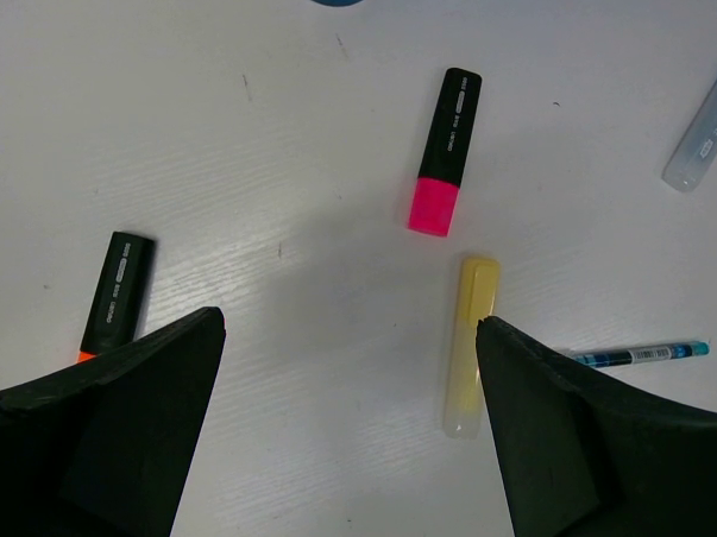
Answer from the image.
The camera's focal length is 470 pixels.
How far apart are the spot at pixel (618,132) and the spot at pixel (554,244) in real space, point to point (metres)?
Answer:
about 0.088 m
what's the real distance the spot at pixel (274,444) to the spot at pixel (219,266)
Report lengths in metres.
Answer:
about 0.118 m
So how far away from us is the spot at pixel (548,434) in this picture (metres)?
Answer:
about 0.090 m
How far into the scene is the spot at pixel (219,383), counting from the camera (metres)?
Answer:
about 0.293 m
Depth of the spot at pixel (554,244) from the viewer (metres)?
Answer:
about 0.311 m
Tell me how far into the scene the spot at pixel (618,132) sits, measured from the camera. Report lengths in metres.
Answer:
about 0.312 m
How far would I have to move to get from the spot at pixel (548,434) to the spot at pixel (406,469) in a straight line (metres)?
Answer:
about 0.240 m
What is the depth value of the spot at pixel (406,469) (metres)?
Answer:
about 0.307 m
